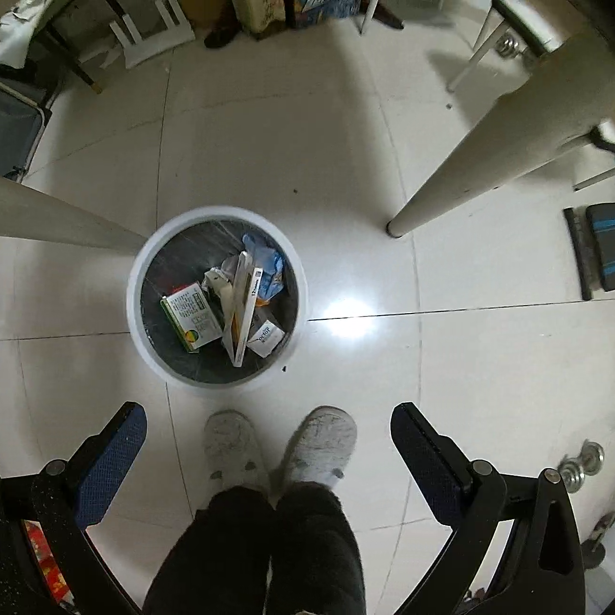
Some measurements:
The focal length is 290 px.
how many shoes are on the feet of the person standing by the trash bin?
two shoes
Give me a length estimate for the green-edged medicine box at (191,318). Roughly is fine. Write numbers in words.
nine centimetres
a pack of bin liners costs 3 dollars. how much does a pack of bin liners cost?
a pack of bin liners costs 3 dollars.
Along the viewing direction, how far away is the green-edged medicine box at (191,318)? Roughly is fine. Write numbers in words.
forty-three centimetres
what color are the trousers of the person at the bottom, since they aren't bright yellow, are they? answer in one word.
black
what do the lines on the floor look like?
thin lines cross the pale floor, splitting it into big tiles.
